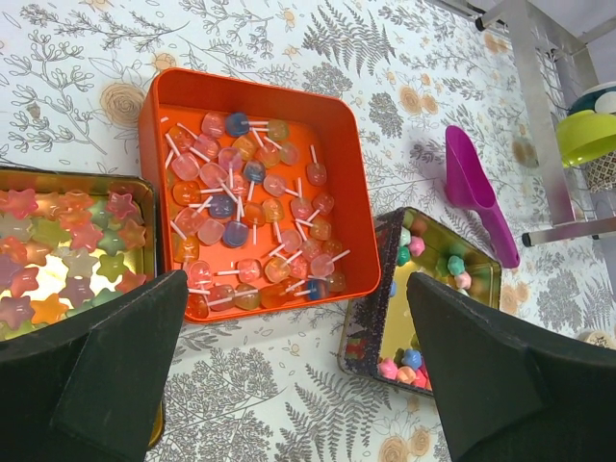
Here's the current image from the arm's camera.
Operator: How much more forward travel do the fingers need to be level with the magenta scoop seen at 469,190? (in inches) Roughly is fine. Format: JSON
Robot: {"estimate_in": 10}
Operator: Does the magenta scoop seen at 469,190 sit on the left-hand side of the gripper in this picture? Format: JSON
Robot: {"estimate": false}
